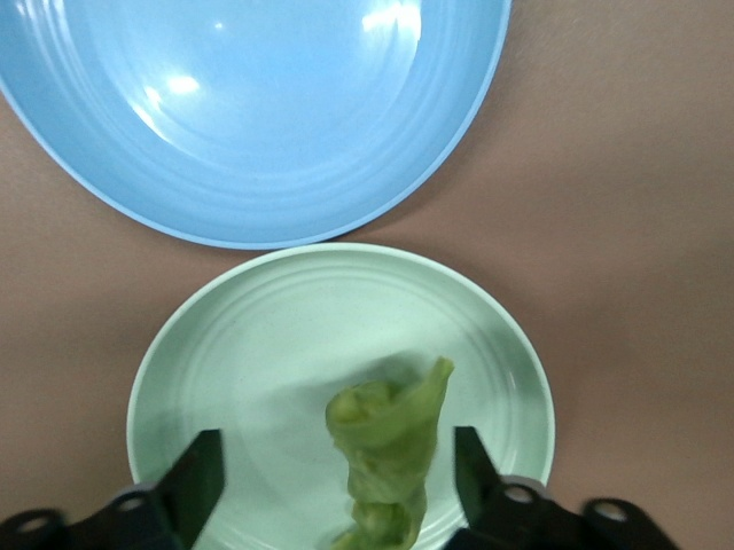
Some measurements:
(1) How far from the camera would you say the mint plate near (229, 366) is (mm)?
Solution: 217 mm
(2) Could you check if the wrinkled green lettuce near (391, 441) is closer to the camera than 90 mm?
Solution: no
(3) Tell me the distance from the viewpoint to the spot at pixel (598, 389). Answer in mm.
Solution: 224 mm
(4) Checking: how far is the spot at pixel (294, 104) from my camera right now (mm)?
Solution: 188 mm
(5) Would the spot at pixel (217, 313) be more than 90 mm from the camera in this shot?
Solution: yes
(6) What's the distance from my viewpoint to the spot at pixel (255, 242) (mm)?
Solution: 186 mm
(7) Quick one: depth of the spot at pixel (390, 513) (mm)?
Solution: 198 mm
